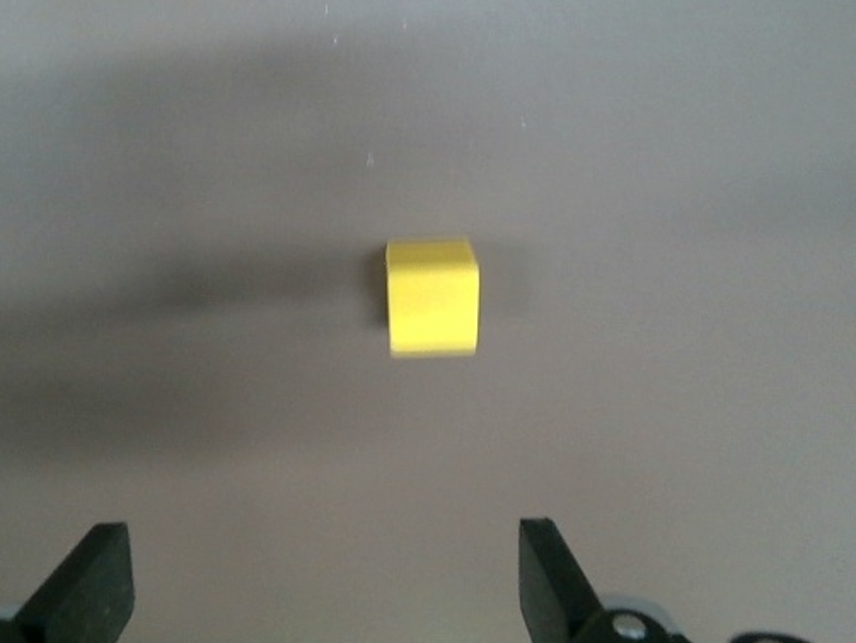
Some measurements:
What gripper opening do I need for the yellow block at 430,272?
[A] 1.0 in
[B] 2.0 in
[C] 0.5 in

B

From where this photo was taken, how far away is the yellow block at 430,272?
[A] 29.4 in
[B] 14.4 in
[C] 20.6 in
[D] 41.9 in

B

